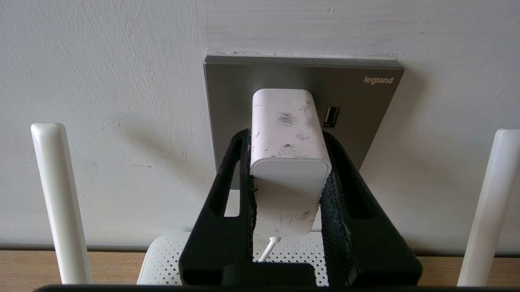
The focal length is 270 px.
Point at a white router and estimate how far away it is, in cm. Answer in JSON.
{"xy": [170, 259], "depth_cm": 20.3}
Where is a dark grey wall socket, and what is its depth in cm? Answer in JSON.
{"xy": [357, 105], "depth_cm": 12.7}
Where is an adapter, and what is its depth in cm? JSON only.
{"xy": [289, 129], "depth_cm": 10.3}
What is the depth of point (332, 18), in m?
0.107
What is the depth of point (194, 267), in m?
0.067
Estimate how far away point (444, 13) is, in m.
0.105
